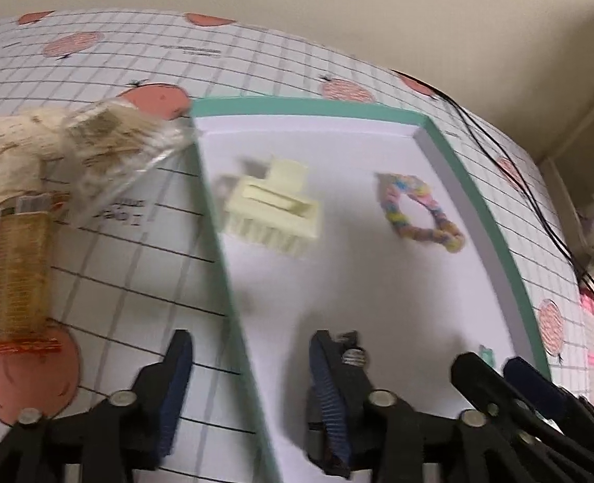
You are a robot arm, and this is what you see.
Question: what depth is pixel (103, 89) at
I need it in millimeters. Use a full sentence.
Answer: In this image, the depth of pixel (103, 89) is roughly 223 mm.

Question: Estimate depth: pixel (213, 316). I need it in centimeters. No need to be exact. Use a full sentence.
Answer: The depth of pixel (213, 316) is 16 cm.

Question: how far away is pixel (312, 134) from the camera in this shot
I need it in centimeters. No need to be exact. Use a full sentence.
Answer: From where the picture was taken, pixel (312, 134) is about 25 cm away.

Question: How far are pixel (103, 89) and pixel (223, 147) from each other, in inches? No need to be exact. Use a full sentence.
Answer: The Euclidean distance from pixel (103, 89) to pixel (223, 147) measures 5 in.

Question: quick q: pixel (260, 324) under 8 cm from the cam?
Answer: no

